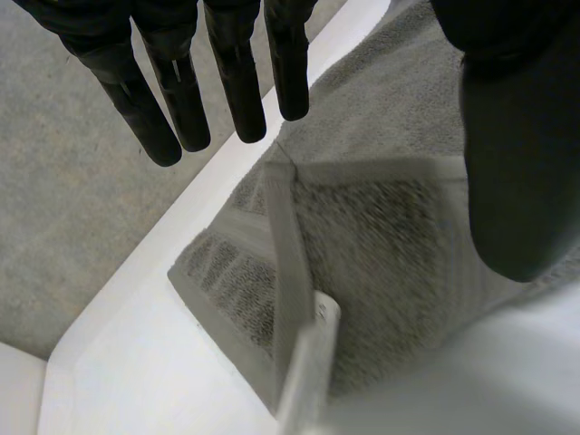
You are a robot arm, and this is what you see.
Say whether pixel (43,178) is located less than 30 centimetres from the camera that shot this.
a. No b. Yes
a.

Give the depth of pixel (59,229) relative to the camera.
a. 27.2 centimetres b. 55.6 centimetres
b.

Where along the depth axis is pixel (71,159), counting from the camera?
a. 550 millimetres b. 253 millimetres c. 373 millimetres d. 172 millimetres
a.

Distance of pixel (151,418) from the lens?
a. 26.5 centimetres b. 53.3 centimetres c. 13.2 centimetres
a.

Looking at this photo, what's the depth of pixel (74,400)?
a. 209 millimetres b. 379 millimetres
b.

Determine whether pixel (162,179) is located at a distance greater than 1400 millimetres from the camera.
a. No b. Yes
a.

